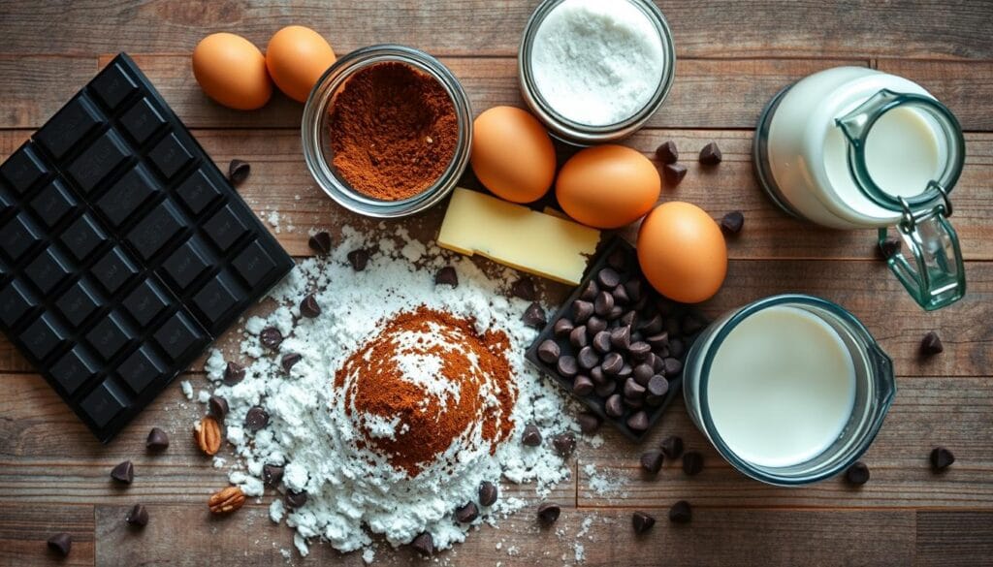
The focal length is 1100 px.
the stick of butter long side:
3.4 inches
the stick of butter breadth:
1.3 inches
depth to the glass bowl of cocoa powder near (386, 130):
24.3 inches
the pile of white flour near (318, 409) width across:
8.6 inches
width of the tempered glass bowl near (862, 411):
4.5 inches
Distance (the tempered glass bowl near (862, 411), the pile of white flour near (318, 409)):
12.0 inches
